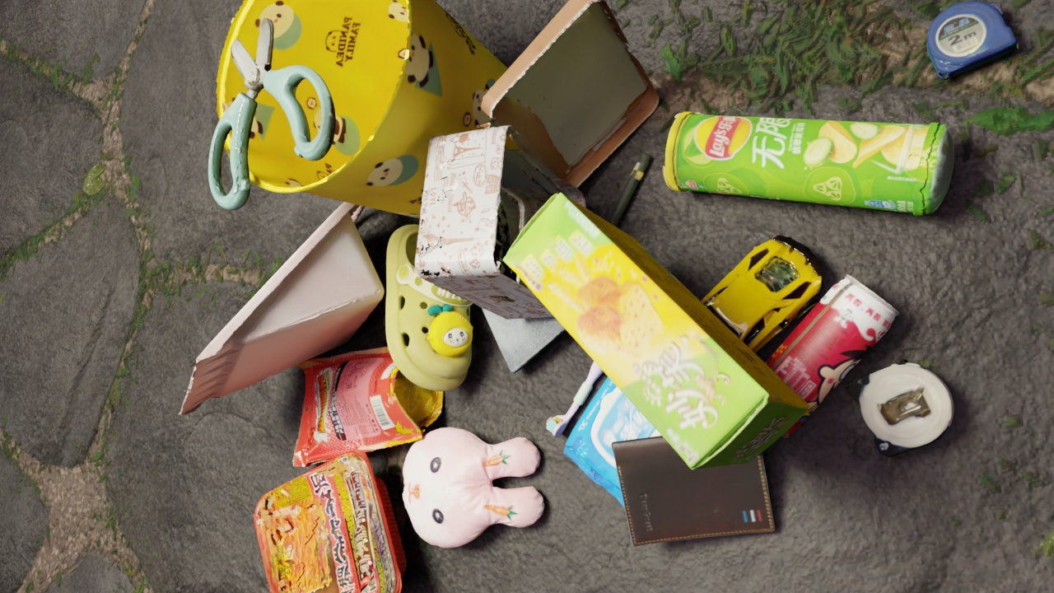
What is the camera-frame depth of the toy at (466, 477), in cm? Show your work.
Edges: (402, 499), (545, 500)
Real size across the line of sight ≈ 14.6 cm
Apparent size = √((545 - 402)² + (500 - 499)²) = 143 px
Focal length ≈ 760 px
Depth = focal length · real size / apparent size = 760 · 14.6 / 143 = 77.6 cm
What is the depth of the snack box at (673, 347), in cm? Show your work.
Edges: (527, 222), (762, 452)
Real size across the line of sight ≈ 24.6 cm
Apparent size = √((762 - 527)² + (452 - 222)²) = 329 px
Depth = focal length · real size / apparent size = 760 · 24.6 / 329 = 56.8 cm
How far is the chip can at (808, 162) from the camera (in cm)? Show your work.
Edges: (665, 155), (952, 170)
Real size across the line of sight ≈ 23.9 cm
Apparent size = √((952 - 665)² + (170 - 155)²) = 287 px
Depth = focal length · real size / apparent size = 760 · 23.9 / 287 = 63.3 cm
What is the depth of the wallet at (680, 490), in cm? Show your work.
Edges: (622, 491), (768, 491)
Real size across the line of sight ≈ 12.4 cm
Apparent size = 768 - 622 = 146 px
Depth = focal length · real size / apparent size = 760 · 12.4 / 146 = 64.5 cm
